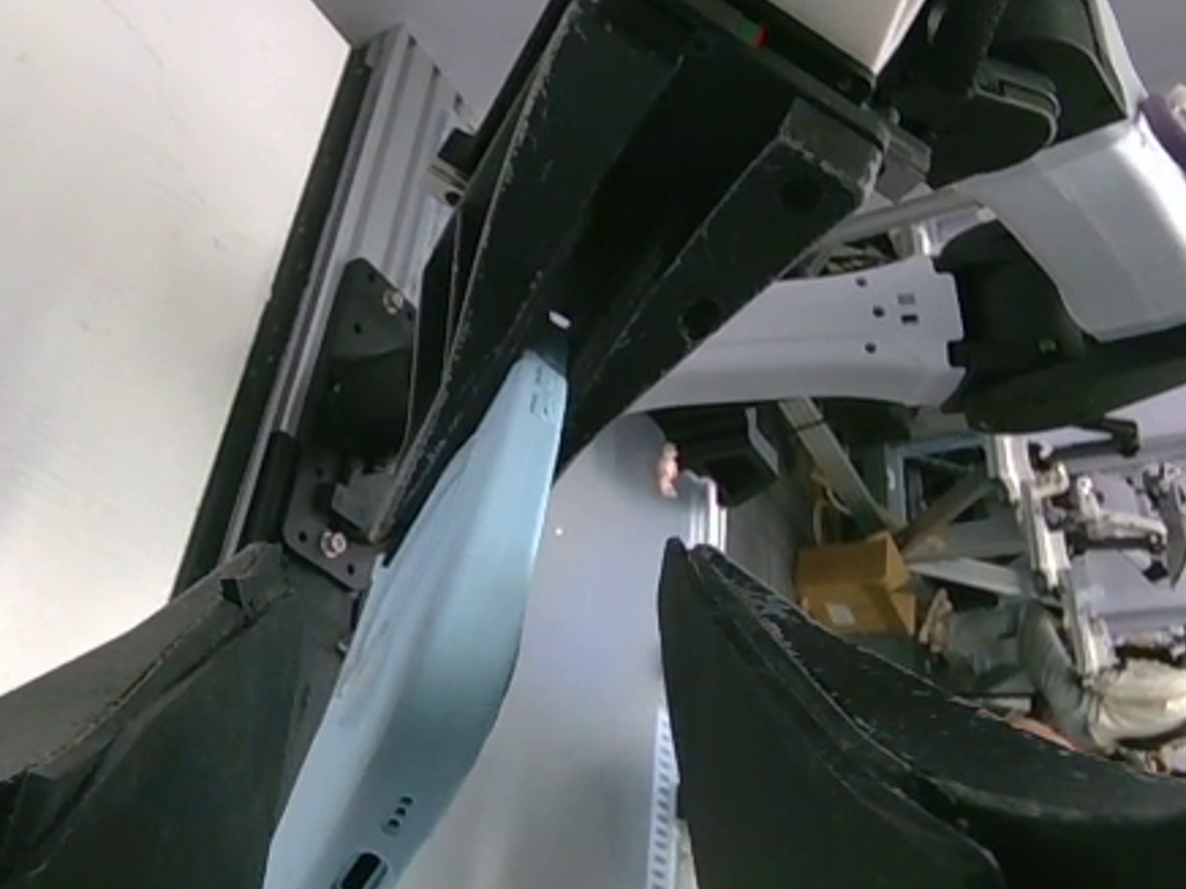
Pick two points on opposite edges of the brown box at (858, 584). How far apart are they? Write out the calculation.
Actual size ≈ 32.0 cm
Edge pixels: (798, 584), (909, 584)
Apparent size = 909 − 798 = 111 px
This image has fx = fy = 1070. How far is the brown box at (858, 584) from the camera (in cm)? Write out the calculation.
Distance = focal length × actual size ÷ apparent size = 1070 × 32.0 ÷ 111 = 308.5 cm
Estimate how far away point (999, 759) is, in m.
0.07
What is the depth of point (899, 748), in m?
0.08
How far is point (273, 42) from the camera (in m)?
0.67
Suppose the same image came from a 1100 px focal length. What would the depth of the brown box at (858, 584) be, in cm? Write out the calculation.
Distance = focal length × actual size ÷ apparent size = 1100 × 32.0 ÷ 111 = 317.1 cm
